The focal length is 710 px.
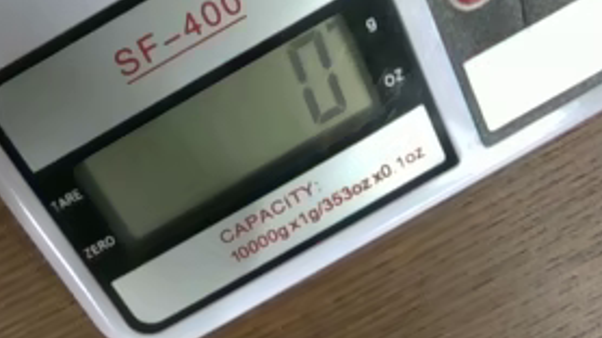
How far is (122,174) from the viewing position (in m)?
0.118

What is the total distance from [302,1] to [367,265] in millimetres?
63

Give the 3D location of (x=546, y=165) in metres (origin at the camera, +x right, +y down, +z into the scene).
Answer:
(0.052, -0.001, 0.158)

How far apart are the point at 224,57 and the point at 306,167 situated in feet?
0.083

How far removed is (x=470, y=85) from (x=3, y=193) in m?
0.084

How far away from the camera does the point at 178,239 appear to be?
0.125 m

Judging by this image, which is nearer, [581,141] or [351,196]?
[351,196]

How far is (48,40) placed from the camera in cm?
10.7

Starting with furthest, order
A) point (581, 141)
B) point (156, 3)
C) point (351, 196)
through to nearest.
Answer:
point (581, 141)
point (351, 196)
point (156, 3)

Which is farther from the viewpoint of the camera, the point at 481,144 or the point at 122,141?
the point at 481,144

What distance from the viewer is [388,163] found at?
0.132 m

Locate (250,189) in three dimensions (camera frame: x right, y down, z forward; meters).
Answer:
(-0.009, 0.004, 0.126)

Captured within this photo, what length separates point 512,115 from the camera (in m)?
0.136

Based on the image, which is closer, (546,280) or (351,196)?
(351,196)

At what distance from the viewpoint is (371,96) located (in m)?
0.126

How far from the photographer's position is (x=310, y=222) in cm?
13.1

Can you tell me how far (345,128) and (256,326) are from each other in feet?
0.167

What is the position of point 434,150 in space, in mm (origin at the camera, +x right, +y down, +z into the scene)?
(24, -3, 134)

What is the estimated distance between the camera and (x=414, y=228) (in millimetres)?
155

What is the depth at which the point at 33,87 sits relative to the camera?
0.109 meters

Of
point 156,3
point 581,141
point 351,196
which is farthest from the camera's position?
point 581,141

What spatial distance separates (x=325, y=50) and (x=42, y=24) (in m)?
0.047

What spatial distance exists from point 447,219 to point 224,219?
0.177 ft
